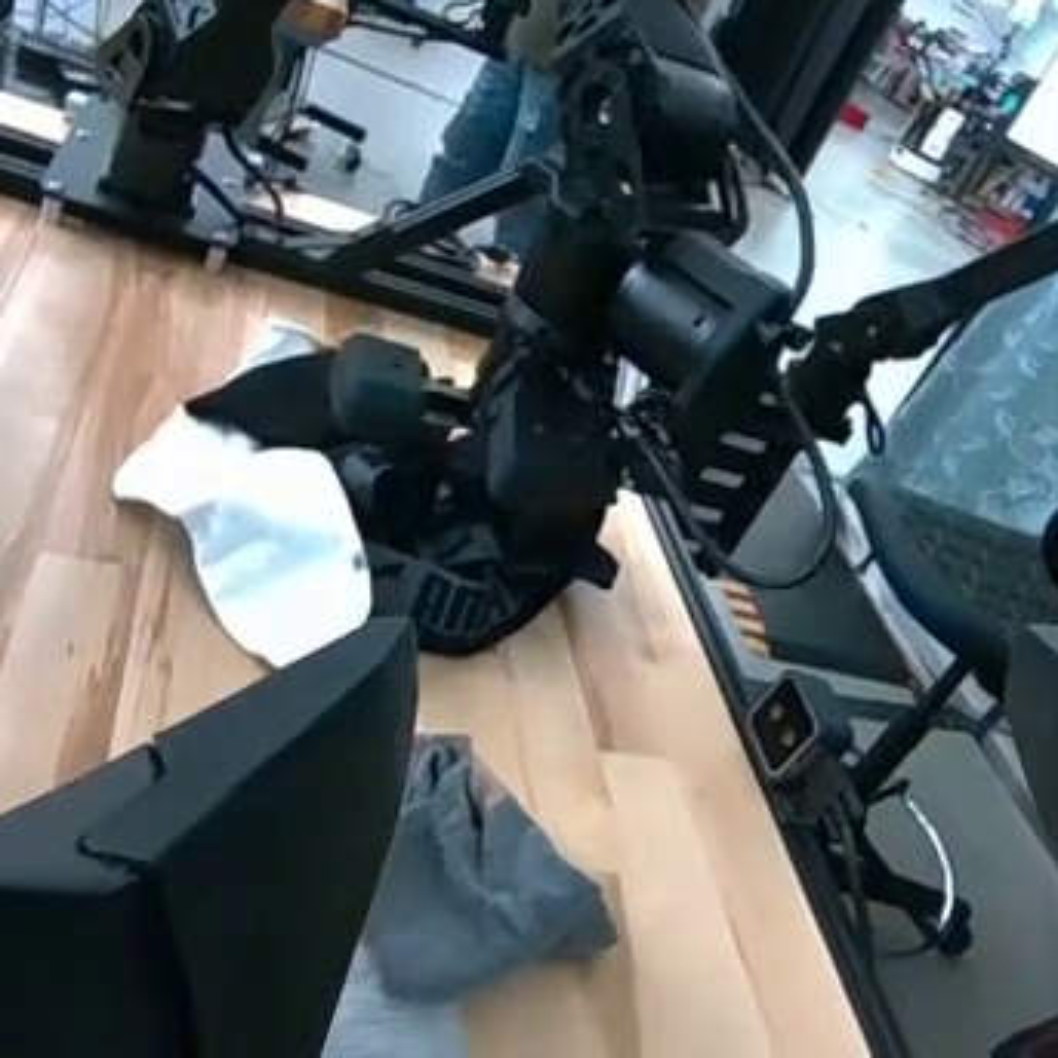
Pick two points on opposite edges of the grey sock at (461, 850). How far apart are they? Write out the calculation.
Physical span ≈ 9.4 cm
Endpoints: (425, 737), (502, 974)
Apparent span = √((502 - 425)² + (974 - 737)²) = 249 px
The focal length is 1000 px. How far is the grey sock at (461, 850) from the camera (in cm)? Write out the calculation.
Distance from the camera = focal length · physical span / apparent span = 1000 · 9.4 / 249 = 37.8 cm
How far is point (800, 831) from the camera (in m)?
0.528
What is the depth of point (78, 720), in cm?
39.5
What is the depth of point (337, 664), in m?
0.091
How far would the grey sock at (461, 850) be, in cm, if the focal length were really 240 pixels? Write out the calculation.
Distance from the camera = focal length · physical span / apparent span = 240 · 9.4 / 249 = 9.1 cm
